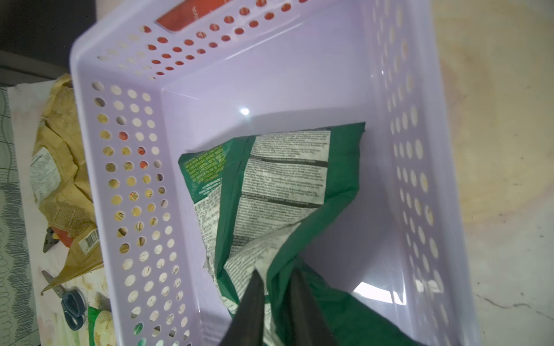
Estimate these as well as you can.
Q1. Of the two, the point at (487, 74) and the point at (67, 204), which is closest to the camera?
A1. point at (487, 74)

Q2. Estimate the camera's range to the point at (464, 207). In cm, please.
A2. 14.0

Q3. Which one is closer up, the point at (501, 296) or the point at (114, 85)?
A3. point at (501, 296)

